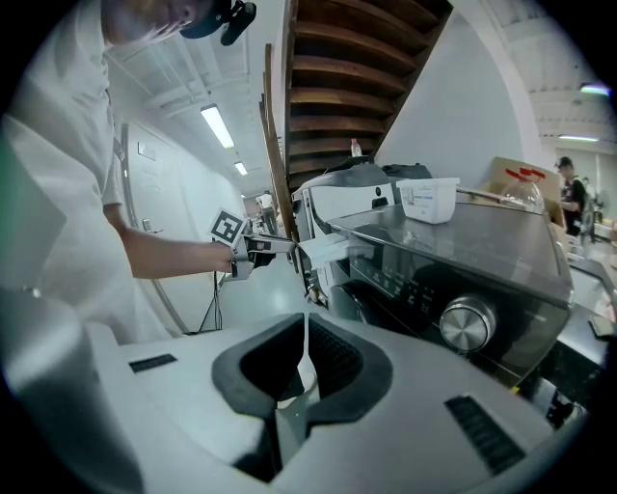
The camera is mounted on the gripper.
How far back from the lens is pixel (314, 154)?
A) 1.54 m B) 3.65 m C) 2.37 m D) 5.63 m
A

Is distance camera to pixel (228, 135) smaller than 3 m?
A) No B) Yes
B

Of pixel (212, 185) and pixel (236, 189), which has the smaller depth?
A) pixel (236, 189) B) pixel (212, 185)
B

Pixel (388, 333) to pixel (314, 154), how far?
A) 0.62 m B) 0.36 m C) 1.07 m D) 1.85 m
D

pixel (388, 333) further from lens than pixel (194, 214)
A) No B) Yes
A

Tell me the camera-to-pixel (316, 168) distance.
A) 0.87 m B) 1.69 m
B

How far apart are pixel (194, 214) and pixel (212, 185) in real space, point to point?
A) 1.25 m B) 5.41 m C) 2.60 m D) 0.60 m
A

